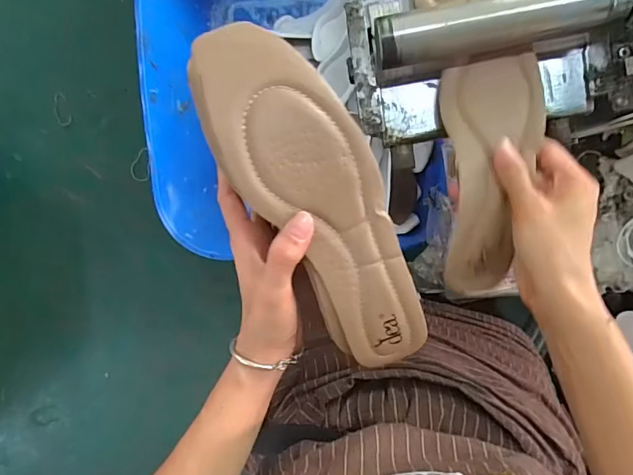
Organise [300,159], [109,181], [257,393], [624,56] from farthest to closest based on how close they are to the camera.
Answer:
[109,181] > [624,56] > [257,393] > [300,159]

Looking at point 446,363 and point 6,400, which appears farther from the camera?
point 6,400

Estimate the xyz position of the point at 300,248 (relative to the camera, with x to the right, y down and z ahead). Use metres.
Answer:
(-0.009, 0.006, 0.270)

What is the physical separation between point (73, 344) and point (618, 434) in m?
1.429

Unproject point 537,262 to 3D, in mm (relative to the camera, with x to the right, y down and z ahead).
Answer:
(150, 17, 310)

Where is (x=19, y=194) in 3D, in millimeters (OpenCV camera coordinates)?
(-858, -125, 1324)

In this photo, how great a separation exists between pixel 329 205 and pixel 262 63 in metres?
0.090

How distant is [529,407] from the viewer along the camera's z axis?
0.400m

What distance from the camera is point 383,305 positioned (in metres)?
0.295

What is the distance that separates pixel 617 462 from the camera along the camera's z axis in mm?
286

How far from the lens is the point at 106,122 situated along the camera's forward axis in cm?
131.7

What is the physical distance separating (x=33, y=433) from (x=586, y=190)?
1642mm

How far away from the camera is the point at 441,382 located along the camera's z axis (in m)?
0.369

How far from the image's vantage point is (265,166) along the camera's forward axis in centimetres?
26.0

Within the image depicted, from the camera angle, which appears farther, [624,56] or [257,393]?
[624,56]

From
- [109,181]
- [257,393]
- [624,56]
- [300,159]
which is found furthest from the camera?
[109,181]

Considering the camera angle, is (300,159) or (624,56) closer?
(300,159)

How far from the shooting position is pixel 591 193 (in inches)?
12.81

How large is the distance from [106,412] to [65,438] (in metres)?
0.154

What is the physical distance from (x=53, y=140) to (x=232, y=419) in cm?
130.5

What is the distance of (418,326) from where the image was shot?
12.23 inches

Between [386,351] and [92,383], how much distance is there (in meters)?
1.333

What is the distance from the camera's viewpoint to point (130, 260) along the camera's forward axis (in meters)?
1.321
